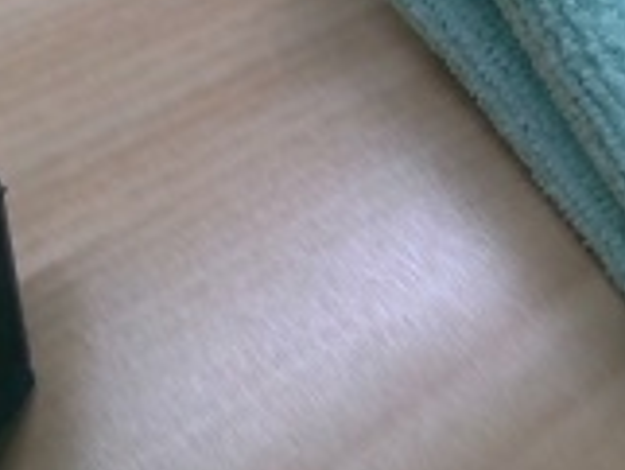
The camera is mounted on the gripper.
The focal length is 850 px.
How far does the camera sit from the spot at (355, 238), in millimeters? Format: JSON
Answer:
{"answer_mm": 104}
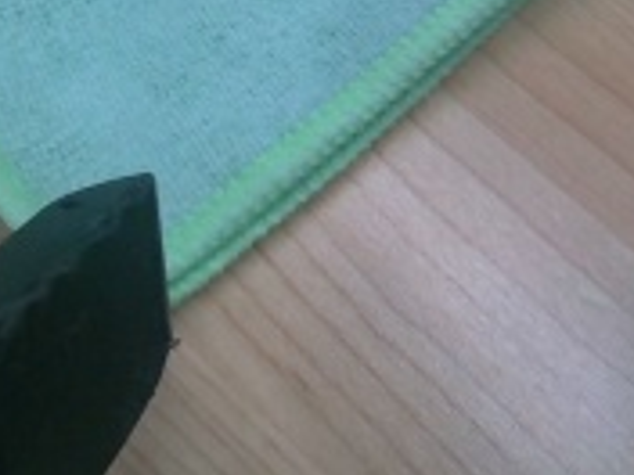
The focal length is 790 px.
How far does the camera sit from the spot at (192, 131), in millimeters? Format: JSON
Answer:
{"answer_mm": 134}
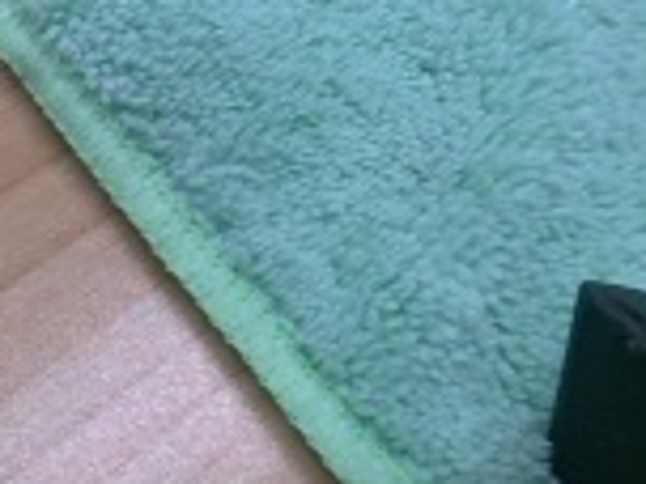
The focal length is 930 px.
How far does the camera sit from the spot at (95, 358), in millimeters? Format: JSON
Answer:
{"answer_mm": 105}
